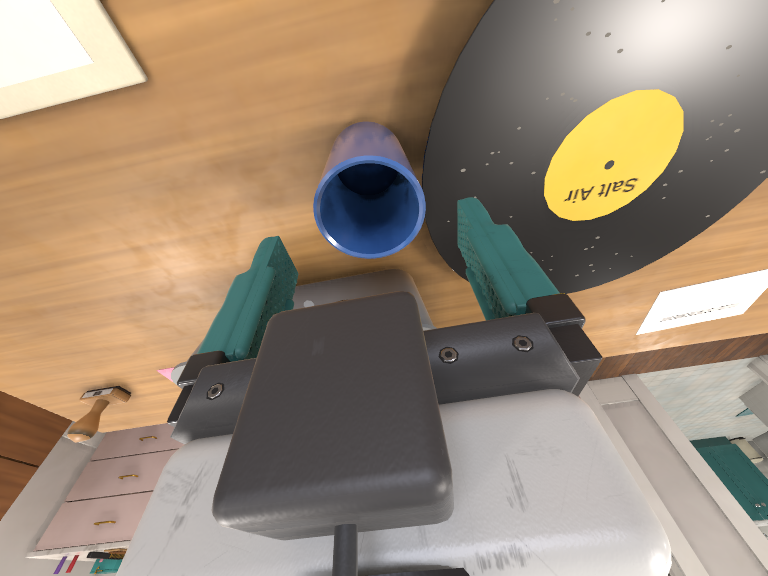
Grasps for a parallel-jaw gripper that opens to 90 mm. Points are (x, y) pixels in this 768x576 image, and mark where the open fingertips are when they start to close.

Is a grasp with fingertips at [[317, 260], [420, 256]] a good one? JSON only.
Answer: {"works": false, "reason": "misses"}

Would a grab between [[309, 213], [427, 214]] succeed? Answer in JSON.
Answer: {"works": true}

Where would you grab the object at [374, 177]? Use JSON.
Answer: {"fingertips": [[314, 164], [419, 160]]}

